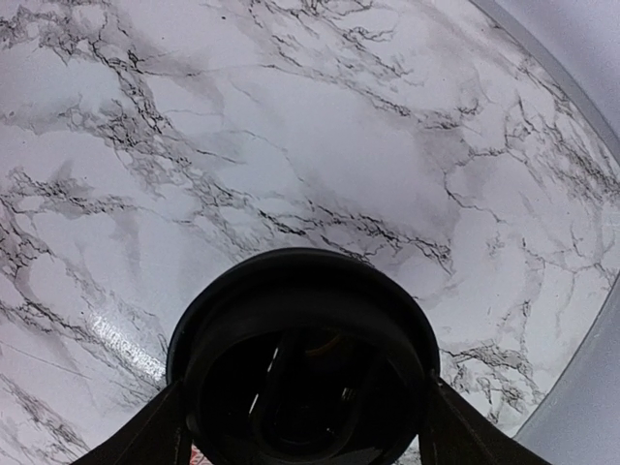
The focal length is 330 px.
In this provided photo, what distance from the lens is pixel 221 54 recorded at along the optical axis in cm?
19.3

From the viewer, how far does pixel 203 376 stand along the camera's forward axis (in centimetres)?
8.1

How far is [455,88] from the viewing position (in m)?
0.20

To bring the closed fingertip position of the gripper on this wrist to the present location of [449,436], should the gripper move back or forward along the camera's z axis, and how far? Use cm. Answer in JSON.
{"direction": "back", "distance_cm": 2.4}

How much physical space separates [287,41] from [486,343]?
0.832ft

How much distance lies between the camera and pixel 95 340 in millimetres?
204

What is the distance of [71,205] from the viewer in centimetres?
19.7

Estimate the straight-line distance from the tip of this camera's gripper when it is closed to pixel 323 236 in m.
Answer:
0.12

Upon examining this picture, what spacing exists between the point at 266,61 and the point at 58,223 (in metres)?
0.18

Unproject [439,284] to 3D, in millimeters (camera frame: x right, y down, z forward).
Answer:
(91, 36, 207)

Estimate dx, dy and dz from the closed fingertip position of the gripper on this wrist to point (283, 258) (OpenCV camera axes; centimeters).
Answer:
(-0.6, -4.4, 0.0)

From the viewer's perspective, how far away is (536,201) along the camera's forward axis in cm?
20.6

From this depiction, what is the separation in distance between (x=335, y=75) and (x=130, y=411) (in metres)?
0.28

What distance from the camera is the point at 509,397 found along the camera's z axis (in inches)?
8.52

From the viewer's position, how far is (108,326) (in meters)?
0.20

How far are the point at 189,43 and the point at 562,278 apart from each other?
0.33m

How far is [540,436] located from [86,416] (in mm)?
418

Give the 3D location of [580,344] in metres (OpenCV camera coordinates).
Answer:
(0.252, 0.103, 0.217)

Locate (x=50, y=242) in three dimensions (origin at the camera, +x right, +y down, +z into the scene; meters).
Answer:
(-0.185, 0.009, 0.198)

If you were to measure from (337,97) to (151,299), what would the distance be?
0.582 ft

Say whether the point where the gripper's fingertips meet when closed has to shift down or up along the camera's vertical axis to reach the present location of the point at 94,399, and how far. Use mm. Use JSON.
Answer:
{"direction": "down", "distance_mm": 83}

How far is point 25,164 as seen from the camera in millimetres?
193
